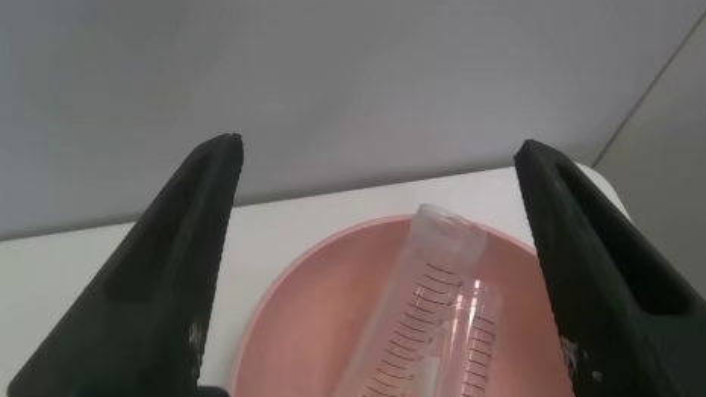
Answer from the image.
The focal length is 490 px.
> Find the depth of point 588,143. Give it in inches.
approx. 13.0 in
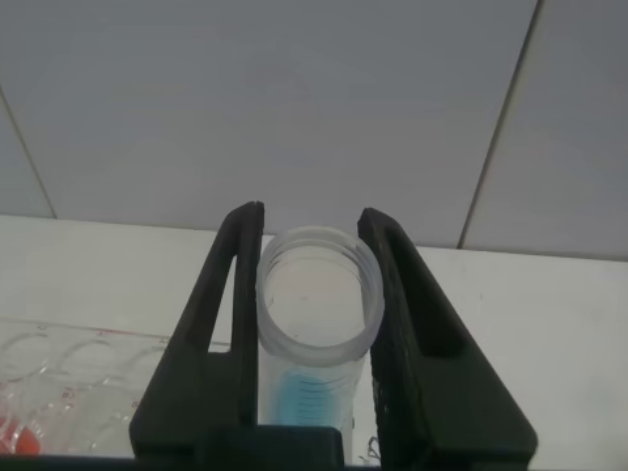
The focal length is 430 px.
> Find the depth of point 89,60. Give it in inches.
approx. 12.3 in
